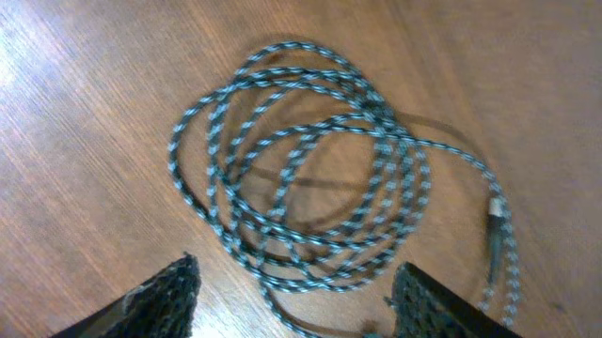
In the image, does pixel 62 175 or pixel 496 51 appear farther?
pixel 496 51

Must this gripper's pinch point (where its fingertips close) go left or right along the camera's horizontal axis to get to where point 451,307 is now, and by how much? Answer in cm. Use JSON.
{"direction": "right", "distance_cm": 3.4}

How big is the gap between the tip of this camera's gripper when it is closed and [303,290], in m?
0.118

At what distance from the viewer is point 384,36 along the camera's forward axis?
0.196m

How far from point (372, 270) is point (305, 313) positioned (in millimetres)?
57

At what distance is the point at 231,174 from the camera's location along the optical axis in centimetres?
19.1

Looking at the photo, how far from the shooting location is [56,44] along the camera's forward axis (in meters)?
0.162

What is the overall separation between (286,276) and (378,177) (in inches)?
3.60

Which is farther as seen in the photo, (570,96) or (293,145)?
(570,96)

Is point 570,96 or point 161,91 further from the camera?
point 570,96

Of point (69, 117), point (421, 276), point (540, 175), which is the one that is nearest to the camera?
point (421, 276)

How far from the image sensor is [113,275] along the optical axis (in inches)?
7.30

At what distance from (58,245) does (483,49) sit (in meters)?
0.300

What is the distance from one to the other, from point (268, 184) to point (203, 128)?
0.052m

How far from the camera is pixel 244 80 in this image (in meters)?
0.175

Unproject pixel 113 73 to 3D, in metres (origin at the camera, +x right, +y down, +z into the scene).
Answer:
(-0.105, -0.054, 0.169)

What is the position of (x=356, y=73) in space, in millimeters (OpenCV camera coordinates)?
(35, -61, 194)

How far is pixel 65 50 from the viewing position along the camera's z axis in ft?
0.535

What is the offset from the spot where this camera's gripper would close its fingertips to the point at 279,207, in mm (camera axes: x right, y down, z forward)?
(-12, -11, 90)

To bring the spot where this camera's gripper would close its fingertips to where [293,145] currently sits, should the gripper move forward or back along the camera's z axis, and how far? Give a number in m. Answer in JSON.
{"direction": "forward", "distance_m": 0.100}

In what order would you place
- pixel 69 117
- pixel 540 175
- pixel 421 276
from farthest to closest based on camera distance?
1. pixel 540 175
2. pixel 69 117
3. pixel 421 276

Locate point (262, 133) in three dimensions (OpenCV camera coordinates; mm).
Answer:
(-24, -22, 190)

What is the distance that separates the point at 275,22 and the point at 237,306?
0.603ft

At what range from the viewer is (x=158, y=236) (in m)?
0.187

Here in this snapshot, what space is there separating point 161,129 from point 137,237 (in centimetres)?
6.8

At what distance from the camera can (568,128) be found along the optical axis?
23.4cm

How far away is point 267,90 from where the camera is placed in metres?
0.187
